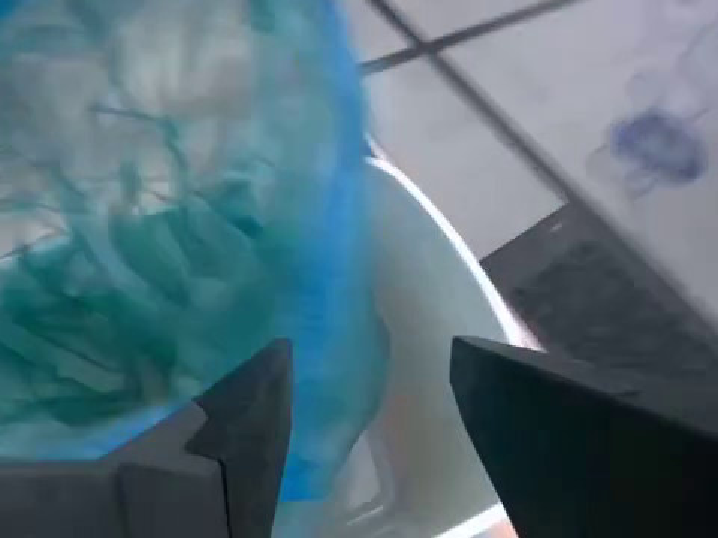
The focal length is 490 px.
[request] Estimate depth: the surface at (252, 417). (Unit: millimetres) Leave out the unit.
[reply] 69
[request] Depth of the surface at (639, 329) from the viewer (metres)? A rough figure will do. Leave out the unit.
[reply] 0.77
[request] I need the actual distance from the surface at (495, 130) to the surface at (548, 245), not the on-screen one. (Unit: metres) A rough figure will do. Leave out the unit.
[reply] 1.05
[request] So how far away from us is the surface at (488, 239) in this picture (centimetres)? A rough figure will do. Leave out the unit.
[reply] 152
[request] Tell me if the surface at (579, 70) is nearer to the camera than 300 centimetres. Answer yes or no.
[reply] yes
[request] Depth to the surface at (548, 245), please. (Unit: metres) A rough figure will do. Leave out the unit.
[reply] 0.83
